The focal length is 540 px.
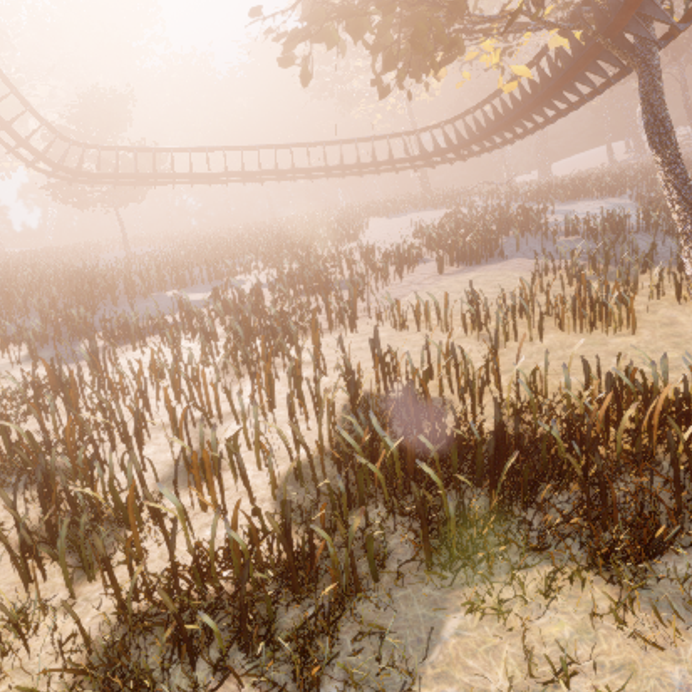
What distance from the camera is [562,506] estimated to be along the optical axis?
22.9 feet

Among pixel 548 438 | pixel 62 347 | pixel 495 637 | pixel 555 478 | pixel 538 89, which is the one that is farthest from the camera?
pixel 538 89

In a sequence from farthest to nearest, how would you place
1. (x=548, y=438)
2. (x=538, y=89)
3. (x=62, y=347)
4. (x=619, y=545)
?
(x=538, y=89), (x=62, y=347), (x=548, y=438), (x=619, y=545)

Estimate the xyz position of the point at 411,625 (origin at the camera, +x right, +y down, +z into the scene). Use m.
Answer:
(0.68, 2.83, 5.69)

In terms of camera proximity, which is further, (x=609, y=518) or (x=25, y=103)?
(x=25, y=103)

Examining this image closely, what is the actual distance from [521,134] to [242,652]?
2250 cm

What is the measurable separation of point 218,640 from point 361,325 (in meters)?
10.5

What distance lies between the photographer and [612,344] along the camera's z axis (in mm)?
11398

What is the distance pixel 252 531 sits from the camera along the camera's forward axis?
6.28 metres

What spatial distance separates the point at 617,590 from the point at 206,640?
14.0 ft

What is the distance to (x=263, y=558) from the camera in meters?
6.75

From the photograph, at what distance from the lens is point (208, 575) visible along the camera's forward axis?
6535 mm

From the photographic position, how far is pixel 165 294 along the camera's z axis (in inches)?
919

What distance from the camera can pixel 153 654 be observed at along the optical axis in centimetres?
567

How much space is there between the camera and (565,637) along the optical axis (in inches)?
211

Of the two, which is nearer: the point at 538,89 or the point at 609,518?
the point at 609,518

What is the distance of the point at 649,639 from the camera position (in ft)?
16.9

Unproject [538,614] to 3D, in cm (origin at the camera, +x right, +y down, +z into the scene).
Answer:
(197, 270, 563)

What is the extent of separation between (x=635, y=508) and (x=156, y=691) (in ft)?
18.4

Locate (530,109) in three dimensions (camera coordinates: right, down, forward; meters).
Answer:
(6.62, -8.51, 18.50)

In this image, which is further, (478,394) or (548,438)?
(478,394)

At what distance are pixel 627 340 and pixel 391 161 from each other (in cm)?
1963

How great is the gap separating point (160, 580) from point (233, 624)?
1.07 m
